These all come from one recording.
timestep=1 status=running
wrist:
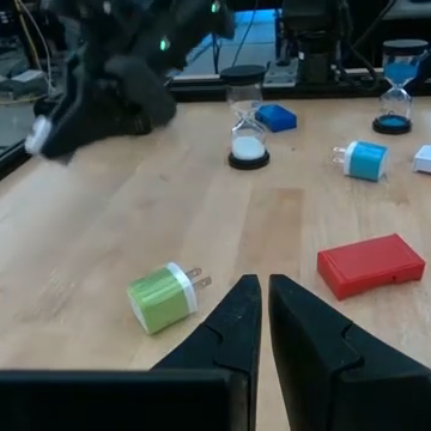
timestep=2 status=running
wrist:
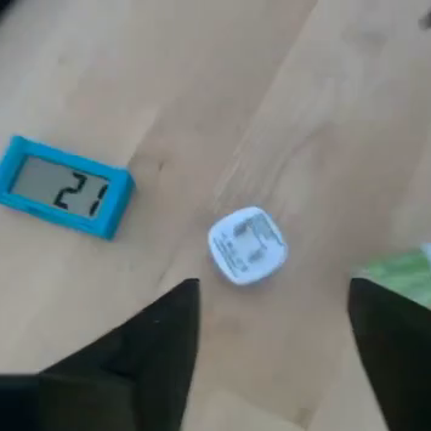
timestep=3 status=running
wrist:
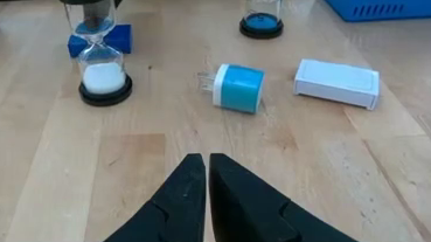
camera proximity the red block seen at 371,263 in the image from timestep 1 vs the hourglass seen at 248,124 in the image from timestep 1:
red block
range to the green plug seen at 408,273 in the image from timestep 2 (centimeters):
17
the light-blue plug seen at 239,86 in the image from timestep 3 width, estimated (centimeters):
3
